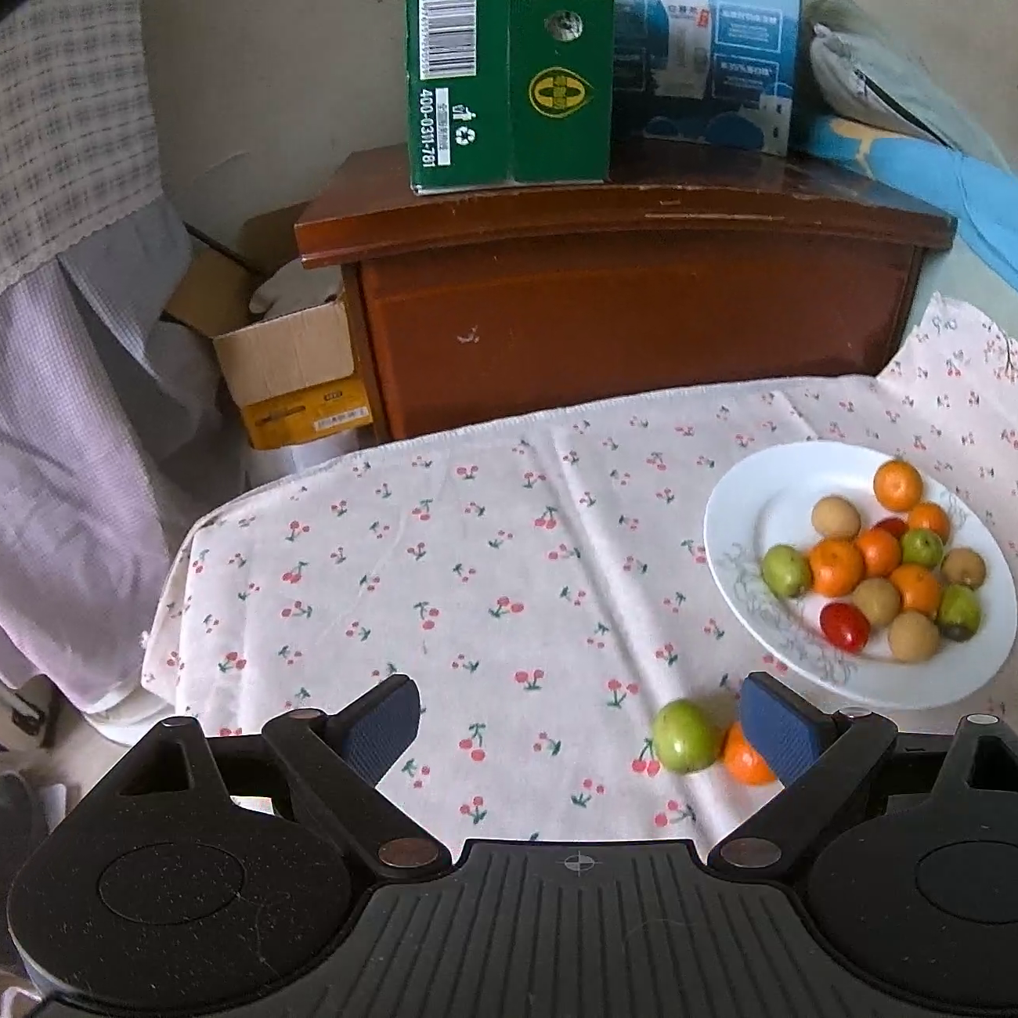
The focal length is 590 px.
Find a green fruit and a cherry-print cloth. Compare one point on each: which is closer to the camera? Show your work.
Green fruit: pixel (687, 740), depth: about 22.7 cm
Cherry-print cloth: pixel (525, 563), depth: about 32.5 cm
Compare the depths: 22.7 < 32.5
Answer: green fruit
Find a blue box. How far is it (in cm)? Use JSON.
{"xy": [699, 72], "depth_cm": 43.5}
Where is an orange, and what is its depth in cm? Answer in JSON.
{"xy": [835, 560], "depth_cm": 29.1}
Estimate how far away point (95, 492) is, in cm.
36.7
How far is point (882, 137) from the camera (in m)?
0.414
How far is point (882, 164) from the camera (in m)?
0.419
